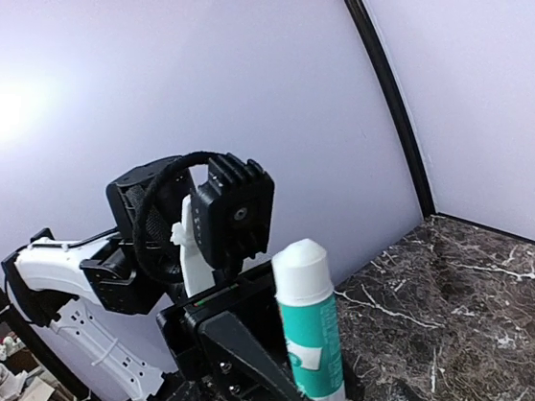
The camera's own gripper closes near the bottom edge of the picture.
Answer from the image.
From the wrist camera view, how far is the teal-and-white glue stick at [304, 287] from the fingertips (cm)?
approximately 4.1 cm
